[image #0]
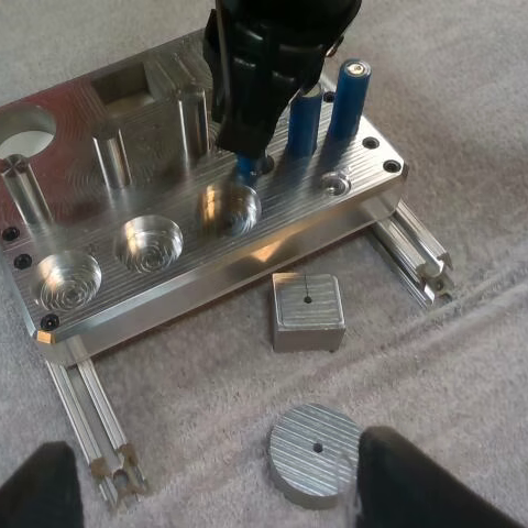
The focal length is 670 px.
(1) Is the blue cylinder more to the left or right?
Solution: Right
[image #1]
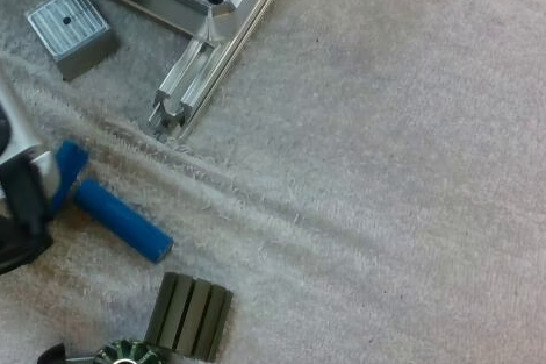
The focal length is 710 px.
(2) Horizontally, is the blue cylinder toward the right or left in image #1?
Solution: Left
